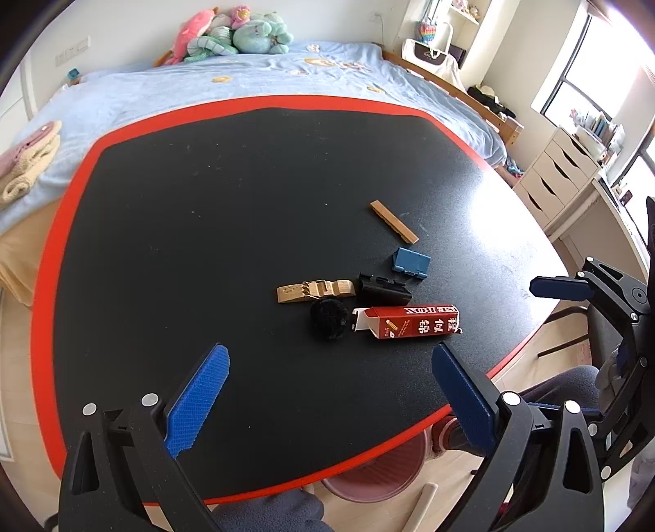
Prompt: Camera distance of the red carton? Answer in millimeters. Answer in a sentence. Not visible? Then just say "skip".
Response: Relative to the camera, the red carton sits at a depth of 175 mm.

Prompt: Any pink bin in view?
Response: yes

